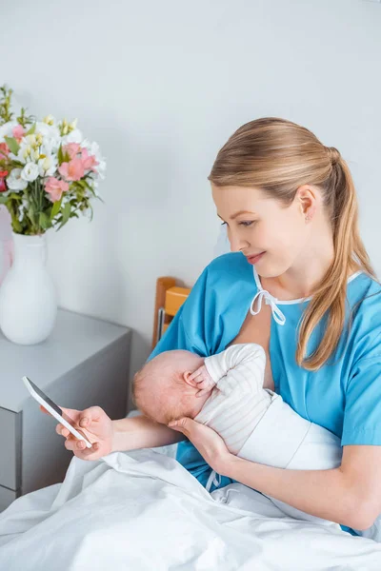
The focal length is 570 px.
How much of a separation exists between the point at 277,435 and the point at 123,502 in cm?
34

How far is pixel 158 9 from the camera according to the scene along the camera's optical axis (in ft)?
5.41

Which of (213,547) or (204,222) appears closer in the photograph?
(213,547)

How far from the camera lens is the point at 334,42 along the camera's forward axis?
1443mm

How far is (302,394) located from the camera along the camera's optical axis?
4.06ft

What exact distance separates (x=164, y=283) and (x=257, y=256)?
676 mm

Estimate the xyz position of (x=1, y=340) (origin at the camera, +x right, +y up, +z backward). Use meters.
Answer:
(-0.60, -0.17, -1.81)

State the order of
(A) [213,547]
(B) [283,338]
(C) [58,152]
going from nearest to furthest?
(A) [213,547] → (B) [283,338] → (C) [58,152]

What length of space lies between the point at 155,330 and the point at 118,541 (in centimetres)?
91

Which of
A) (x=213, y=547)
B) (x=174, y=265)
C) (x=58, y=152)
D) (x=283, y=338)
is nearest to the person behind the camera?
(x=213, y=547)

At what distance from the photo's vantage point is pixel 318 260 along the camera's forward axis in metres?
1.23

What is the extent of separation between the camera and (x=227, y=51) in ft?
5.19

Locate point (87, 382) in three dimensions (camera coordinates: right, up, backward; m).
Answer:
(-0.32, -0.30, -1.77)

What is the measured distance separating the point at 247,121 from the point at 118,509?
41.7 inches

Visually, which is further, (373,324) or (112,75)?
(112,75)

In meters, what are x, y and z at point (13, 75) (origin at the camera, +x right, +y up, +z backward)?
(-0.60, 0.71, -1.94)

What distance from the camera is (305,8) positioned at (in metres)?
1.46

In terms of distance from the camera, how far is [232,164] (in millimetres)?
1112

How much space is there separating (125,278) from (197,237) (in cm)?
33

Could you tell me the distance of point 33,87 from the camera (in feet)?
6.29

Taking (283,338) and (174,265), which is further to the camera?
(174,265)

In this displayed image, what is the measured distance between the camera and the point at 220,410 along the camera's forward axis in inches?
47.9

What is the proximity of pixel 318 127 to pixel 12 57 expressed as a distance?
1.07 m
